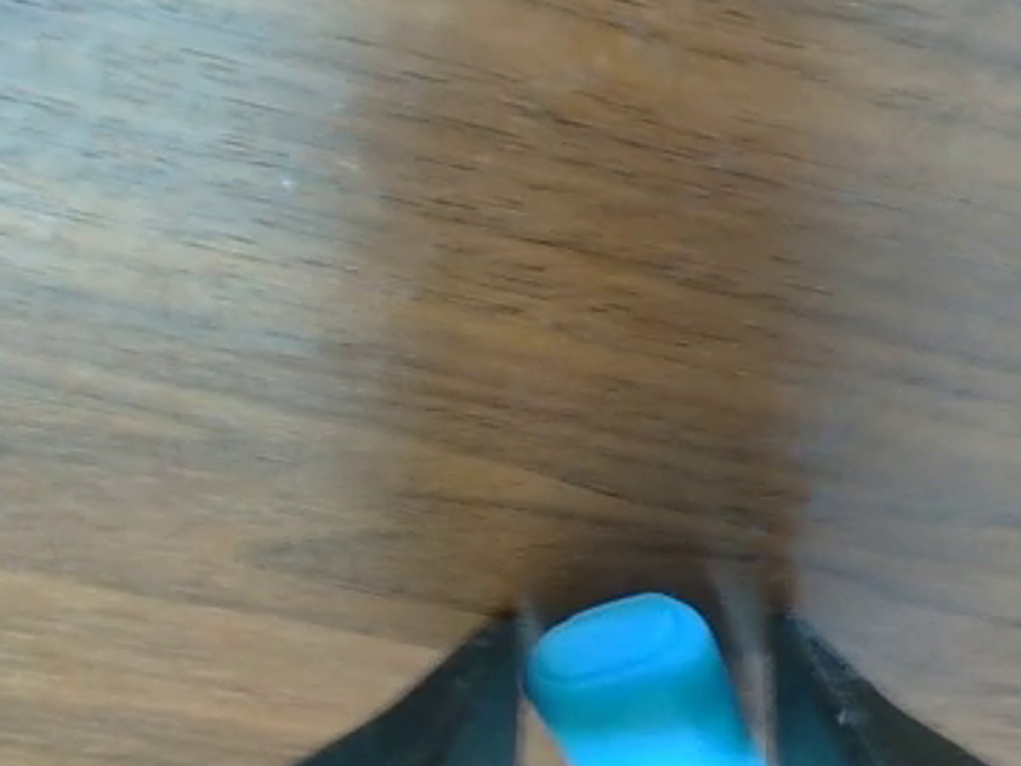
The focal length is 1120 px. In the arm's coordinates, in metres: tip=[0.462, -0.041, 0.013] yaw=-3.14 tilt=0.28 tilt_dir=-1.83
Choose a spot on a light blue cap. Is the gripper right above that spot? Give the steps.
Light blue cap: pixel (633, 690)
Going straight down, the gripper lands at: (641, 631)
Offset right in the image ≈ -0.002 m
Offset up in the image ≈ 0.004 m
Image right, in the arm's axes = (cos(yaw), sin(yaw)) = (cos(-3.14), sin(-3.14)) = (-1.000, -0.002)
Image up, in the arm's axes = (-sin(yaw), cos(yaw)) = (0.002, -1.000)
Move = offset right × image right + offset up × image up = -0.002 × (-1.000, -0.002) + 0.004 × (0.002, -1.000) = (0.002, -0.004) m
Target = tip + move = (0.462, -0.041) + (0.002, -0.004) = (0.464, -0.045) m
Distance to move = √(0.002² + (-0.004)²) = 0.004 m
Lined up (within 0.02 m)? 0.004 < 0.02, so yes
